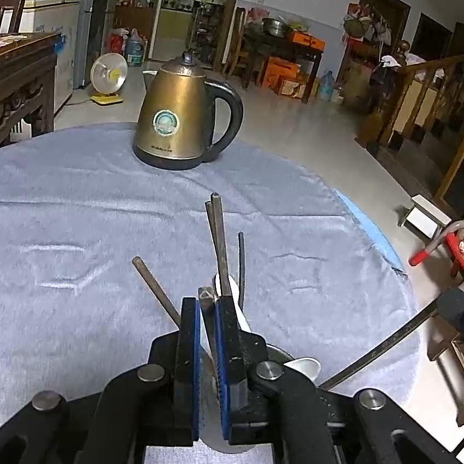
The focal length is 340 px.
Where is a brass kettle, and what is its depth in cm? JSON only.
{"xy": [179, 108], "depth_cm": 62.3}
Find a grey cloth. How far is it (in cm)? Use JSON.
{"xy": [27, 297], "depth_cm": 36.9}
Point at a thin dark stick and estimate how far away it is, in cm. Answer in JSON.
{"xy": [427, 312], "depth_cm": 15.4}
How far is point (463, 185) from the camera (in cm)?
184.8
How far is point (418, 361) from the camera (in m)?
0.393
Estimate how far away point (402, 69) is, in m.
2.542
